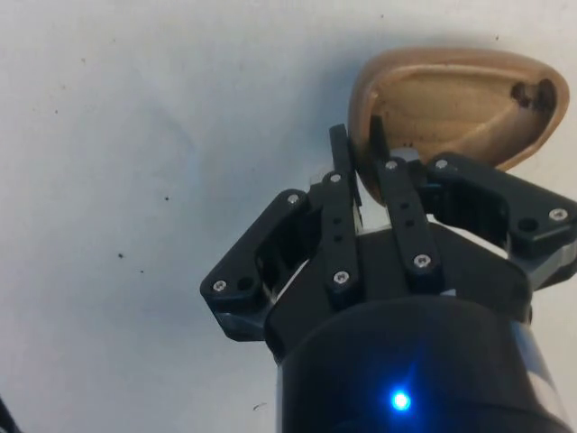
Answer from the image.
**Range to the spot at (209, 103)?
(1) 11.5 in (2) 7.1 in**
(1)

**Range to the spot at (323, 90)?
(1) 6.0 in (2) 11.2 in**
(2)

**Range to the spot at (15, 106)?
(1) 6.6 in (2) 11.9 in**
(2)

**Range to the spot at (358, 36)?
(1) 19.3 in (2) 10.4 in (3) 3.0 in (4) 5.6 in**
(2)

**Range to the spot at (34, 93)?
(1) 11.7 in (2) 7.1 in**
(1)

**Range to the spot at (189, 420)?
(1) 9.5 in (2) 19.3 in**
(2)

